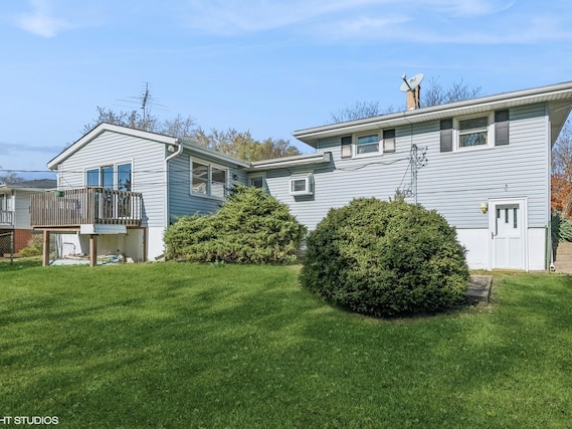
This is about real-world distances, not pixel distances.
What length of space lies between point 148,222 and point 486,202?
34.4 ft

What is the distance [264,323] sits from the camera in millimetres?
4949

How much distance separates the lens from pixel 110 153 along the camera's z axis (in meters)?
13.5

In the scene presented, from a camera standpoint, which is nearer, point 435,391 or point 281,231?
point 435,391

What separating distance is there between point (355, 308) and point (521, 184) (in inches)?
282

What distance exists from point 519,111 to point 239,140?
20466 mm

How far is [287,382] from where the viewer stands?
3.18 meters

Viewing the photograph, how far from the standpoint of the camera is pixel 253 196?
10.9m

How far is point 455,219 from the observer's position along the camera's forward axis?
1056cm

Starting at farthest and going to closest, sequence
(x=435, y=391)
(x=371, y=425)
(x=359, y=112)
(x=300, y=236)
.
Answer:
(x=359, y=112) → (x=300, y=236) → (x=435, y=391) → (x=371, y=425)

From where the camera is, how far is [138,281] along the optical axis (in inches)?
312

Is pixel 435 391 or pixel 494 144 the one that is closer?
pixel 435 391

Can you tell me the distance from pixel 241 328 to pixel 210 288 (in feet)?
8.14

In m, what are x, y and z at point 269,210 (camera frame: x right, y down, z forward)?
(-0.47, -0.12, 10.91)

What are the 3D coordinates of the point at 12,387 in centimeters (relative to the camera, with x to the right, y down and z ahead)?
(-230, 145, 316)

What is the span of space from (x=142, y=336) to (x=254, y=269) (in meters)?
4.61

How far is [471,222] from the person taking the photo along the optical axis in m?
10.3

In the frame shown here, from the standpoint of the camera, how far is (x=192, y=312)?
5551mm

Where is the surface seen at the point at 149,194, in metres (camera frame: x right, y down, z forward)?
(-4.54, -0.67, 12.35)

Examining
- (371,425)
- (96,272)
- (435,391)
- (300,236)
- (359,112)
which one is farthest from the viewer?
(359,112)

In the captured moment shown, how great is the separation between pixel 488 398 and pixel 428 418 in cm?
64

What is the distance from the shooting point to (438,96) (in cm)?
2450

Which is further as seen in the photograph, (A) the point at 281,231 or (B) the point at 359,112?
(B) the point at 359,112
